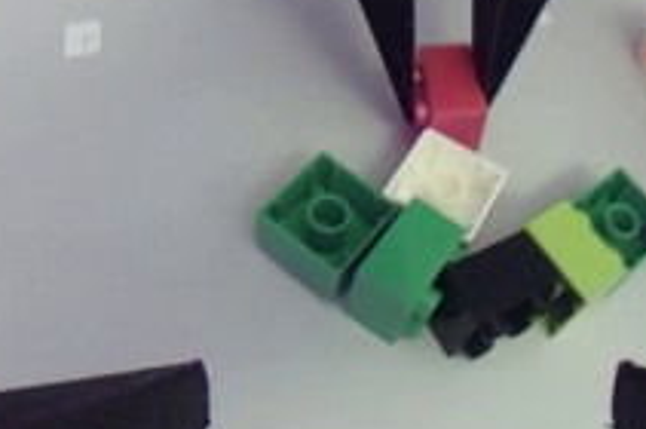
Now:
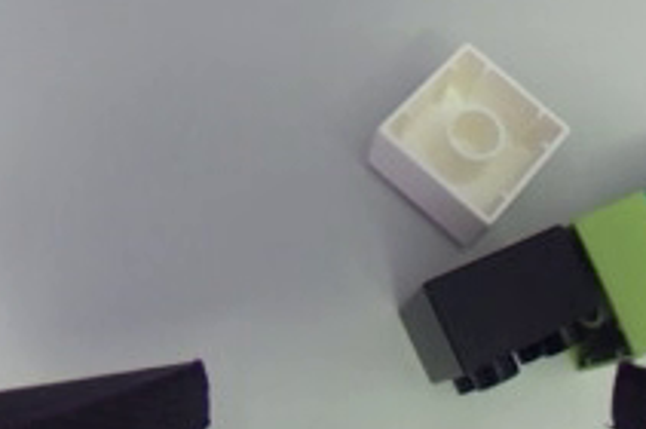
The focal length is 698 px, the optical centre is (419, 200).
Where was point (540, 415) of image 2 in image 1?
[533, 370]
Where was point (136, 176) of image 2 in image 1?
[208, 259]
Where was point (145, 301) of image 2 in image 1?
[236, 345]
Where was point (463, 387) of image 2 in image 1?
[480, 344]
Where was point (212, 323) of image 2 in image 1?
[289, 350]
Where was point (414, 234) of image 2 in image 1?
hidden
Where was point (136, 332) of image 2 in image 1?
[234, 367]
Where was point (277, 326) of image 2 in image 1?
[336, 343]
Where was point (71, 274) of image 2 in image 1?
[174, 336]
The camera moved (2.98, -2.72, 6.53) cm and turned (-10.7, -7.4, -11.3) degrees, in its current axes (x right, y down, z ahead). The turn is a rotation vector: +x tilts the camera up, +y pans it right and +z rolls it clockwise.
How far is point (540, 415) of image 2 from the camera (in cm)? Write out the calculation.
Same point in image 1: (533, 370)
Lens distortion: too large to triangulate
Depth ≈ 15.7 cm
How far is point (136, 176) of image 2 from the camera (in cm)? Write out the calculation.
Same point in image 1: (208, 259)
Lens distortion: too large to triangulate
Depth ≈ 15.7 cm
